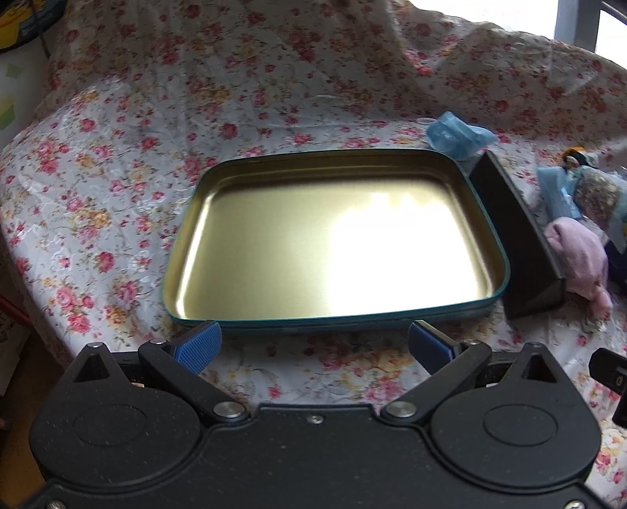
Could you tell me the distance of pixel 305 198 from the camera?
0.317 meters

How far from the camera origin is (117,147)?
32.7 cm

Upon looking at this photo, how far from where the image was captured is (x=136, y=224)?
1.028ft

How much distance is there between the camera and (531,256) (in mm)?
188

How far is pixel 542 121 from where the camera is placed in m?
0.353

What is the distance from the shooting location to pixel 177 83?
1.155 feet

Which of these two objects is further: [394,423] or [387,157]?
[387,157]

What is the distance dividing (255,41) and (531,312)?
0.490m

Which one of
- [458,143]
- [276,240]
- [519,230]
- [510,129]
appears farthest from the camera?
[510,129]

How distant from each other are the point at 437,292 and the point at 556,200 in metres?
0.183

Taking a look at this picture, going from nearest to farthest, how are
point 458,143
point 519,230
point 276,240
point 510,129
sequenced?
point 519,230, point 276,240, point 458,143, point 510,129

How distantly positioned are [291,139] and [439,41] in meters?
0.311

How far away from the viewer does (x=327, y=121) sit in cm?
41.8

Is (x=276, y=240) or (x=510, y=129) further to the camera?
(x=510, y=129)

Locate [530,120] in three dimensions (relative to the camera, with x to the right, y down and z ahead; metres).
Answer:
(0.372, -0.232, 0.366)

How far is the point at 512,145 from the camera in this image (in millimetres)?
365

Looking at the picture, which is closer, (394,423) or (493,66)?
(394,423)

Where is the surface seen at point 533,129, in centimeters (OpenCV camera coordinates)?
(37.8, -21.8, 36.8)

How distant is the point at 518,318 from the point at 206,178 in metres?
0.357

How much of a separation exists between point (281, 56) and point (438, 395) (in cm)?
46.2

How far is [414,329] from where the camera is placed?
0.122 metres

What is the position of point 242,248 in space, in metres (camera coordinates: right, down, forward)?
(-0.073, -0.006, 0.283)

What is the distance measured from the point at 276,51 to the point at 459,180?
32.4 centimetres
